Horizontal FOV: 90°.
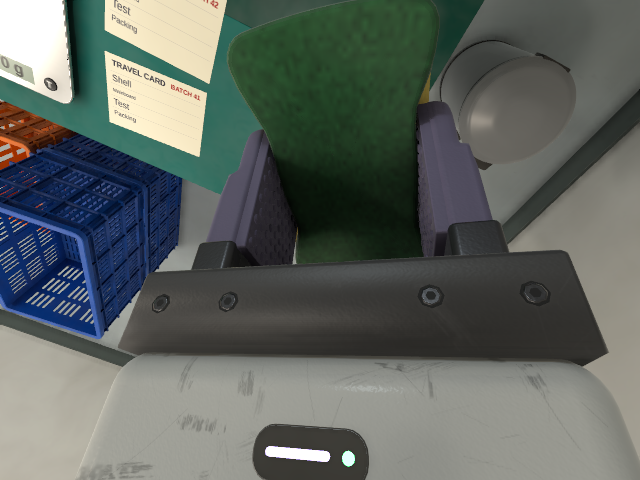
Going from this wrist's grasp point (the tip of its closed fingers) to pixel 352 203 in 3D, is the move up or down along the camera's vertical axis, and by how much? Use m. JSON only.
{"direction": "down", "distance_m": 0.019}

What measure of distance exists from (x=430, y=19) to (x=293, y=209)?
7.3cm

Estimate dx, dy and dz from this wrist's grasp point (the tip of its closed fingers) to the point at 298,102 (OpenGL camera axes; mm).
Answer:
(-19, 11, 25)

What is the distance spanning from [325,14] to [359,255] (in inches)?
3.42

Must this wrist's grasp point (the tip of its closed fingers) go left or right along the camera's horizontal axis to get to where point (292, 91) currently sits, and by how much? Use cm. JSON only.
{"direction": "left", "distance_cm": 2.0}

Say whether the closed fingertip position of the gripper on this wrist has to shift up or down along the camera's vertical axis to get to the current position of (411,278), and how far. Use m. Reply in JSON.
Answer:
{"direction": "down", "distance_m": 0.041}

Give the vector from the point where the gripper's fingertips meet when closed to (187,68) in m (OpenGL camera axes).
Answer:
(-0.195, 0.204, -0.315)

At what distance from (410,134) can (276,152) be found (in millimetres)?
45

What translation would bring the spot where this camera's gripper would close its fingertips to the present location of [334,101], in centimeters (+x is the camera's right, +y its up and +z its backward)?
(-0.7, 1.1, 2.6)

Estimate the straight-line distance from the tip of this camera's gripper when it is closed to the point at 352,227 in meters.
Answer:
0.03

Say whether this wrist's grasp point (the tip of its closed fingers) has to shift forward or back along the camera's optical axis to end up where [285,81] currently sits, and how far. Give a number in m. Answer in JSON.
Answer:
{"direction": "back", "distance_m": 0.028}

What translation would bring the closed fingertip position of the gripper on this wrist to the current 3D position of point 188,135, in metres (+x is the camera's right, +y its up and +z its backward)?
(-0.219, 0.131, -0.375)

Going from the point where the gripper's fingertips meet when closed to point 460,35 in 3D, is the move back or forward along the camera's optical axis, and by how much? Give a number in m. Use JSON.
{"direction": "forward", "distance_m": 0.247}

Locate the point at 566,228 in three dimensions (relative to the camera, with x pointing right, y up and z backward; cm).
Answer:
(81.2, 3.8, -105.1)

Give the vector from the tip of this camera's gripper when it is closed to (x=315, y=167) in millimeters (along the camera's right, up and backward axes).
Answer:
(-13, -7, 12)

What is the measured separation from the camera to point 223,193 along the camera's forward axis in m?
0.10

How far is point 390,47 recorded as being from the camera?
0.291 ft

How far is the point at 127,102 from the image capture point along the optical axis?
0.48m

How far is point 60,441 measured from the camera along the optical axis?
6.649 feet

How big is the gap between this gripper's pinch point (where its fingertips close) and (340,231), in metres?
0.03
